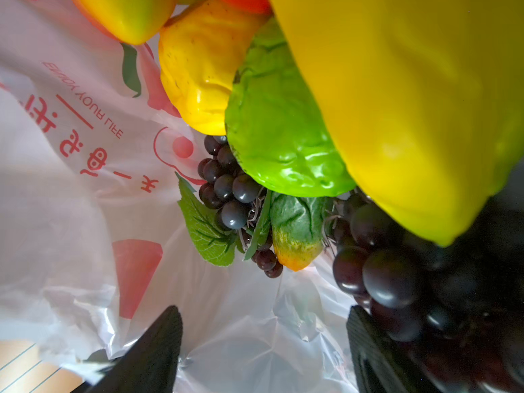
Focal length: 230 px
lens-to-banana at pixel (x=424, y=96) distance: 1.9 inches
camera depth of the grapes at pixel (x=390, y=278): 3.0 inches
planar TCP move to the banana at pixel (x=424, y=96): 1.3 inches right, then 3.3 inches up
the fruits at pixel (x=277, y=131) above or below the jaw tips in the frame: above
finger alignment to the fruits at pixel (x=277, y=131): 0.1 inches right, then 2.7 inches up
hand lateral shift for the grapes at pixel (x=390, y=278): 1.6 inches right
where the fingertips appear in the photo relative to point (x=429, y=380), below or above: above
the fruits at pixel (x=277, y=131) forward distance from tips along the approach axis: 0.6 inches
